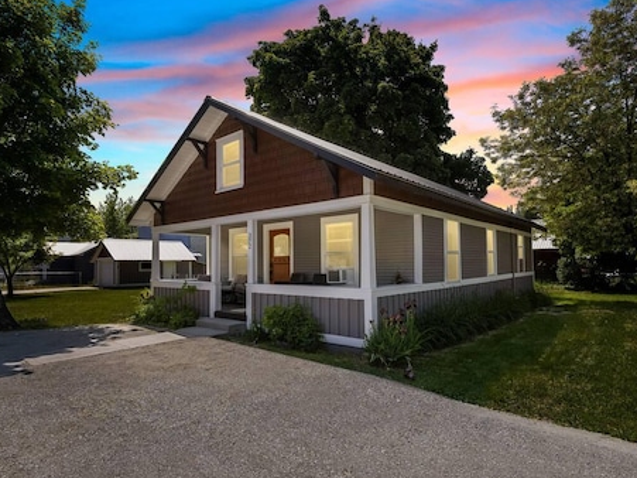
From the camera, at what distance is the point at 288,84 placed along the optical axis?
82.7ft

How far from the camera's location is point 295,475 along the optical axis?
10.9ft

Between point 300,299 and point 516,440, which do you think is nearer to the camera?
point 516,440

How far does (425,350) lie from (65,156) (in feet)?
36.6

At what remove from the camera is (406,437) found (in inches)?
163

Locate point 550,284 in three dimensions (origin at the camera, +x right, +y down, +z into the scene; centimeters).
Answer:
(1601, 322, 2756)

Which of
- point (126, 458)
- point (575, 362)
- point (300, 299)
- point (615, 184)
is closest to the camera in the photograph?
point (126, 458)

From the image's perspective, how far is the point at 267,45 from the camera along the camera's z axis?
26682 millimetres

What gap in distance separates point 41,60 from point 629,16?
893 inches

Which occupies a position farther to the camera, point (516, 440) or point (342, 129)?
point (342, 129)

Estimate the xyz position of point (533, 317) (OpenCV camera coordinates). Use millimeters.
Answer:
(7191, 2648, 13306)

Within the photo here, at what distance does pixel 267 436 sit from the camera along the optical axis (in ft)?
13.6

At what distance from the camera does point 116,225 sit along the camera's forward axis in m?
53.7

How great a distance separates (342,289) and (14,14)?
11.2 meters

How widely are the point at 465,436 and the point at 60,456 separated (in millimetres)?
4026

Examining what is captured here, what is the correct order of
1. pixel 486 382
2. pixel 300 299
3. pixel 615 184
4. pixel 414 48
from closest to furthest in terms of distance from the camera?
pixel 486 382 < pixel 300 299 < pixel 615 184 < pixel 414 48

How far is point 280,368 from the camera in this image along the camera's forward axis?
6871 millimetres

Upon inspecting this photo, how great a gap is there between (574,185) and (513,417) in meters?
17.6

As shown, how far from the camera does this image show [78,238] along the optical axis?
15.2 metres

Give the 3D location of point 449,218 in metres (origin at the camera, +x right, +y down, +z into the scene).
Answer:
(3.76, -0.57, 11.52)

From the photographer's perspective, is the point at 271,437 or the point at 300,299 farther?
the point at 300,299

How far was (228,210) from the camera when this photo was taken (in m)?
11.6

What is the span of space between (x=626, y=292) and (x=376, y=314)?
2196cm
